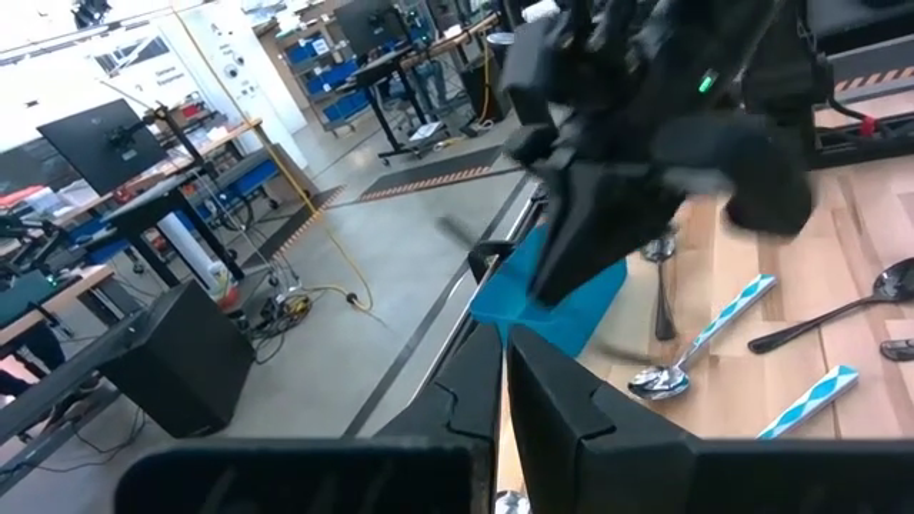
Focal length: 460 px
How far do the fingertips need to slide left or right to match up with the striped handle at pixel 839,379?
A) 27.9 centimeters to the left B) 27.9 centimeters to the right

B

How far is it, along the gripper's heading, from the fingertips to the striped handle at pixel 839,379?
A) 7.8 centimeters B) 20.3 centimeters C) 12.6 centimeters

B

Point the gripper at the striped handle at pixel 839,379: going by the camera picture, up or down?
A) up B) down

B

